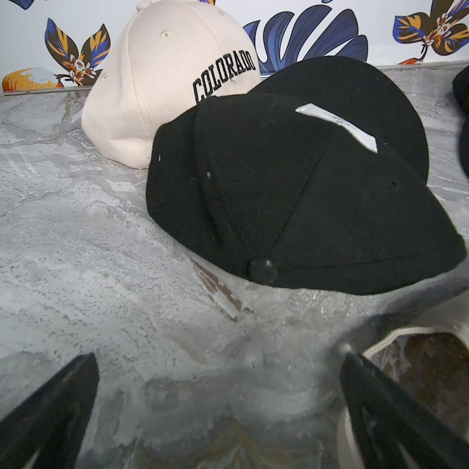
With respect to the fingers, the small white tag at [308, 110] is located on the right.
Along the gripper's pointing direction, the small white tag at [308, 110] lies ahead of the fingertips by 0.099 m.
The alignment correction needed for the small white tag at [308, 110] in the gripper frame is 0.050 m to the right and 0.074 m up.
